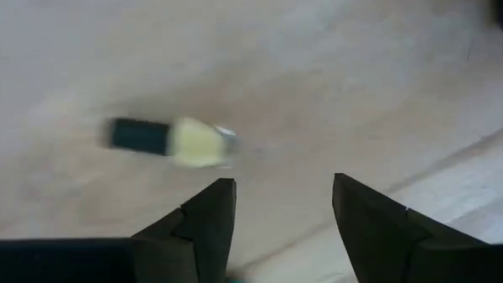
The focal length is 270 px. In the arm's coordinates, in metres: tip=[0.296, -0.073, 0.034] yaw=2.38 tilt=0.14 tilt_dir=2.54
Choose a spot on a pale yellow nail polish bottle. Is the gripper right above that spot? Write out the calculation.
Pale yellow nail polish bottle: at (193, 143)
Where the gripper would land: (264, 142)
Gap right in the image ≈ -0.039 m
Gap up in the image ≈ 0.004 m
Image right, in the arm's axes = (cos(yaw), sin(yaw)) = (cos(2.38), sin(2.38)) = (-0.724, 0.690)
Image up, in the arm's axes = (-sin(yaw), cos(yaw)) = (-0.690, -0.724)
Move = gap right × image right + gap up × image up = -0.039 × (-0.724, 0.690) + 0.004 × (-0.690, -0.724) = (0.025, -0.030) m
Goal = tip + move = (0.296, -0.073) + (0.025, -0.030) = (0.321, -0.103) m
Length of the move = √(0.025² + (-0.030)²) = 0.039 m
Lined up (within 0.02 m)? 0.039 ≥ 0.02, so no
